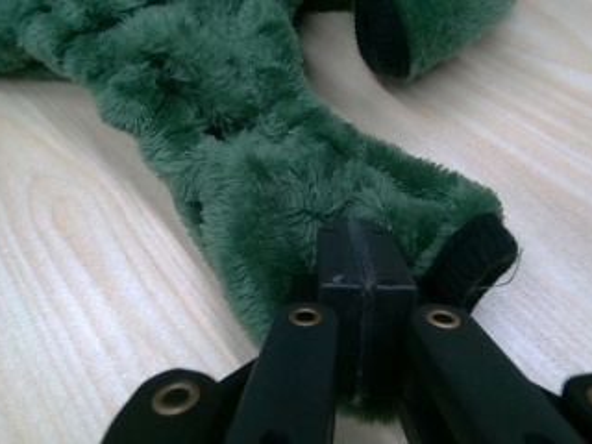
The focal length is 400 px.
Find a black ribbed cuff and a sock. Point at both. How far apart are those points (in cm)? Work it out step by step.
Black ribbed cuff: pixel (476, 252), depth ~ 8.4 cm
Sock: pixel (243, 156), depth ~ 9.8 cm
Gap across the image ~ 5.6 cm
Depth gap = 9.8 - 8.4 = 1.4 cm
Straight-line distance = sqrt(gap across the image**2 + depth gap**2) = sqrt(5.6**2 + 1.4**2) = 5.8 cm
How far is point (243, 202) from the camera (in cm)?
9.3
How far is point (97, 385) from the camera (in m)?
0.109
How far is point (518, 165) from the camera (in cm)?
12.6
